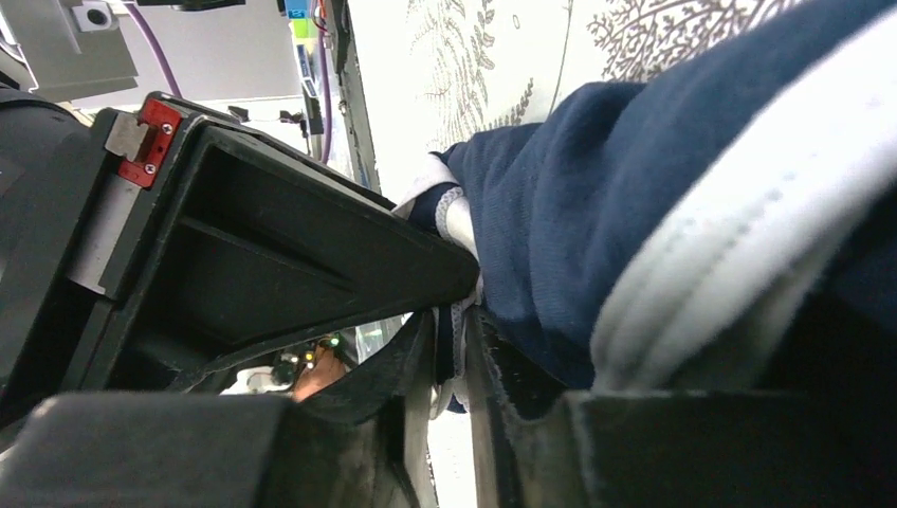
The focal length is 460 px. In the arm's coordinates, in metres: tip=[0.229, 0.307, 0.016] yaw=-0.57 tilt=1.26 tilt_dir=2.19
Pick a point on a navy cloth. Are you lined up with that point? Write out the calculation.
Navy cloth: at (574, 180)
Where the gripper would land if lowered straight down: (450, 315)
Offset right in the picture ≈ 0.054 m
Offset up in the picture ≈ 0.063 m
Picture right, in the arm's axes = (cos(yaw), sin(yaw)) = (cos(-0.57), sin(-0.57)) = (0.842, -0.540)
Picture up, in the arm's axes = (-sin(yaw), cos(yaw)) = (0.540, 0.842)
Move = offset right × picture right + offset up × picture up = 0.054 × (0.842, -0.540) + 0.063 × (0.540, 0.842) = (0.079, 0.024) m
Target = tip + move = (0.229, 0.307) + (0.079, 0.024) = (0.308, 0.331) m
Length of the move = √(0.079² + 0.024²) = 0.083 m
Lined up (within 0.02 m)? 0.083 ≥ 0.02, so no
